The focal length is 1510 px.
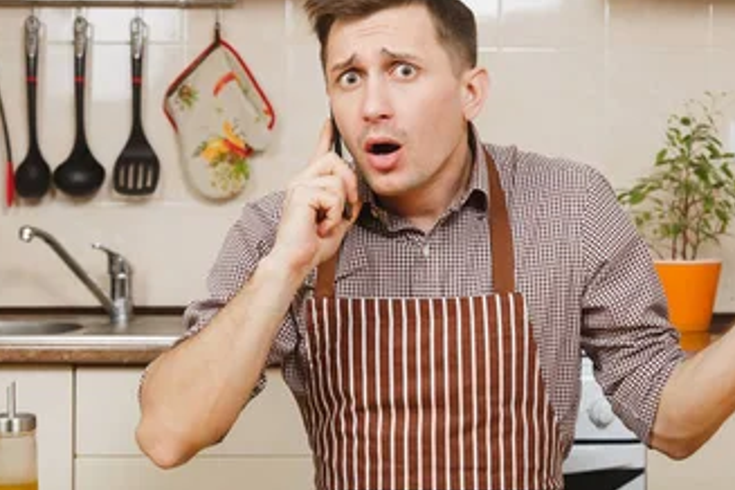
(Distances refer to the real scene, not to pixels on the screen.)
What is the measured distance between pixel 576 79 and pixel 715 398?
1791 millimetres

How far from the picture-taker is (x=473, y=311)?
6.86ft

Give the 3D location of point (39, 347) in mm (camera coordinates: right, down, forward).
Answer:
(-645, 201, 2979)

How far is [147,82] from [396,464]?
5.95ft

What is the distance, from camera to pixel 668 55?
3.60 meters

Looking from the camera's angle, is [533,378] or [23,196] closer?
[533,378]

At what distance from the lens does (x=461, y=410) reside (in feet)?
6.66

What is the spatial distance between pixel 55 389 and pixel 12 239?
0.72 m

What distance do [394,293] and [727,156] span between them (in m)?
1.36

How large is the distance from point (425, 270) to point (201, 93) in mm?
1520

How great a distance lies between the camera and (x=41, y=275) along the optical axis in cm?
360

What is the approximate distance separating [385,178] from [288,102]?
1.58 m

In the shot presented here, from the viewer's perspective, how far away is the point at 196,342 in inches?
76.5

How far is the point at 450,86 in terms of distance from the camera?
83.0 inches

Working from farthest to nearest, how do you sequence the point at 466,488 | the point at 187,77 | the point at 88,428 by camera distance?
the point at 187,77 → the point at 88,428 → the point at 466,488

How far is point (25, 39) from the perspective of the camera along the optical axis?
358 cm

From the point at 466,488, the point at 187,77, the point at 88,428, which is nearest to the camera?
the point at 466,488

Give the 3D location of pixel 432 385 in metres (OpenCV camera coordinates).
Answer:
(0.09, 0.19, 2.04)

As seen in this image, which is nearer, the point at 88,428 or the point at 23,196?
the point at 88,428

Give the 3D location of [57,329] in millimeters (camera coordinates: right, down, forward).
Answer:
(-706, 192, 3450)

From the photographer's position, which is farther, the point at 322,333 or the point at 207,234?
the point at 207,234

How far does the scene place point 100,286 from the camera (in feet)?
11.8

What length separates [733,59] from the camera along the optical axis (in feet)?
11.8
